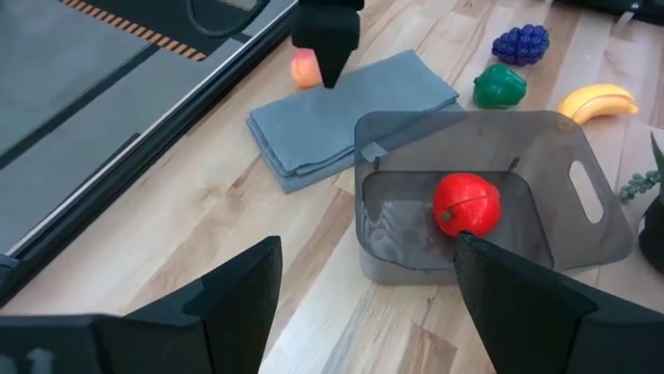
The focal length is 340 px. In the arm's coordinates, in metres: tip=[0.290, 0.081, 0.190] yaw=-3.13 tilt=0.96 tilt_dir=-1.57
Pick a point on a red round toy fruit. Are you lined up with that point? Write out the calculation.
Red round toy fruit: at (467, 196)
Where the gripper would land if it went straight down: (344, 353)
Error right in the image ≈ 0.105 m
Error up in the image ≈ 0.114 m
Image right, in the arm's axes = (cos(yaw), sin(yaw)) = (cos(-3.13), sin(-3.13)) = (-1.000, -0.012)
Image up, in the arm's axes = (-sin(yaw), cos(yaw)) = (0.012, -1.000)
Move = error right × image right + error up × image up = 0.105 × (-1.000, -0.012) + 0.114 × (0.012, -1.000) = (-0.104, -0.115) m
New position = tip + move = (0.290, 0.081) + (-0.104, -0.115) = (0.186, -0.034) m
Distance to move = √((-0.104)² + (-0.115)²) = 0.155 m
Lined up (within 0.02 m)? 0.155 ≥ 0.02, so no
